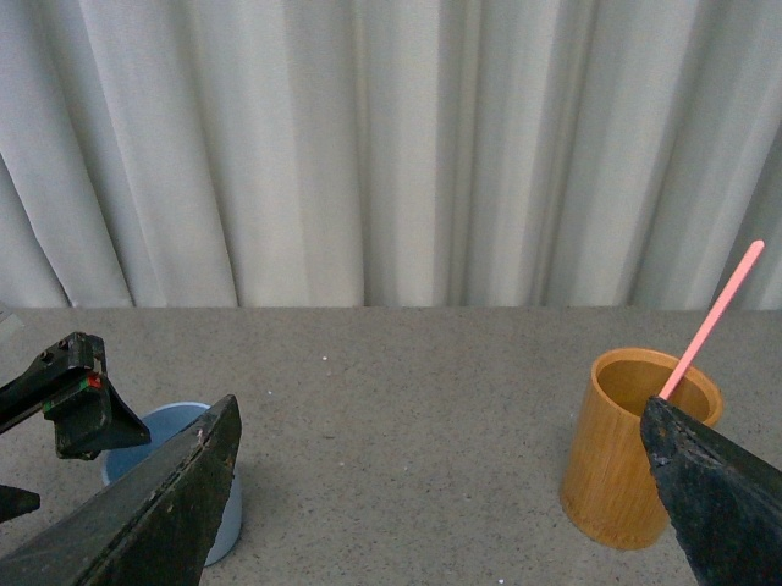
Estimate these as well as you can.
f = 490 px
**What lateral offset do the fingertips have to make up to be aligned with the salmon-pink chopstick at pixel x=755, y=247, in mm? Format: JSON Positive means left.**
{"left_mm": -234}

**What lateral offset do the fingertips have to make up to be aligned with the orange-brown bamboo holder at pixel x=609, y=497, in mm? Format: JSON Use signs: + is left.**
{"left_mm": -146}

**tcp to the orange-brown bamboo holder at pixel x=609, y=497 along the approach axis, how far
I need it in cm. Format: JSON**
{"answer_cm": 15.0}

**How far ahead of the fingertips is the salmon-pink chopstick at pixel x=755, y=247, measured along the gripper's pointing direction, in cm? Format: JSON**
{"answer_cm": 22.0}

